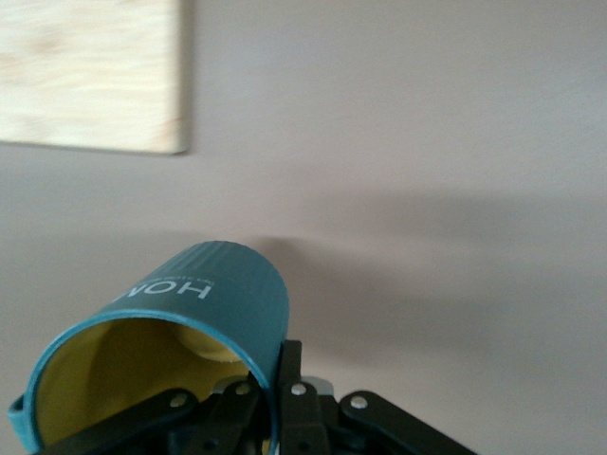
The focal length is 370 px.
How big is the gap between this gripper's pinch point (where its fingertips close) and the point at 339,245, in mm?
109

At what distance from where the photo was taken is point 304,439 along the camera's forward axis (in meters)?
0.088

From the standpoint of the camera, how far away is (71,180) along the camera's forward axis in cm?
25.9

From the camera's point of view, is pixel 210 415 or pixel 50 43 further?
pixel 50 43

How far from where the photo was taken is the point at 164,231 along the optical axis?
262mm

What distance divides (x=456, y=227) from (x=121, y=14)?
0.250m

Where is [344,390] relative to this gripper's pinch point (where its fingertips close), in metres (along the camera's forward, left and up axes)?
(0.116, -0.041, -0.064)

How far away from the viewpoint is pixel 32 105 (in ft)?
0.771

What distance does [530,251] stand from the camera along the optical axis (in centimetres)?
24.7

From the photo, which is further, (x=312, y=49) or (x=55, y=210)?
(x=55, y=210)

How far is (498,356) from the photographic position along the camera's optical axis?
265mm

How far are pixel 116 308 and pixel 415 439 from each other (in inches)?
3.65

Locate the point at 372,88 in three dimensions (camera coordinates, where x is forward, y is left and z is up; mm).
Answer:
(232, -42, 89)

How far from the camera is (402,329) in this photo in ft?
0.871

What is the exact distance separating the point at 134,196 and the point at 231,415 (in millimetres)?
199

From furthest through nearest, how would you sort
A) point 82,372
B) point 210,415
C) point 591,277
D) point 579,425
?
point 579,425 → point 591,277 → point 82,372 → point 210,415

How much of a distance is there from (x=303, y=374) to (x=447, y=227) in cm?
15.2

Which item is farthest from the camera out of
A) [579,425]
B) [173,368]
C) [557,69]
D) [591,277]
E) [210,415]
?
[579,425]

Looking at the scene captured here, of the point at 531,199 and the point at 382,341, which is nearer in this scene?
the point at 531,199

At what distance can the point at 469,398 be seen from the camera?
274 mm

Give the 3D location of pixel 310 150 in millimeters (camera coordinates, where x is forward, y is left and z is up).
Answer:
(243, -3, 52)

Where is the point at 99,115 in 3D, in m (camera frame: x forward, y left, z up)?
(0.234, 0.133, 0.073)

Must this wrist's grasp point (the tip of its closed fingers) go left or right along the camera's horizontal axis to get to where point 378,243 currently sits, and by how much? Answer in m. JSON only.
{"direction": "right", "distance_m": 0.061}

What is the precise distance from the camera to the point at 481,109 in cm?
23.0

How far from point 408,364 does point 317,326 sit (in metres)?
0.074

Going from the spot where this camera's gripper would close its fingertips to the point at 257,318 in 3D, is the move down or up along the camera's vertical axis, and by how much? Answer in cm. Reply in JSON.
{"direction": "up", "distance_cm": 2.8}

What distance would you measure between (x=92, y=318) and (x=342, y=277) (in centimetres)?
17.6
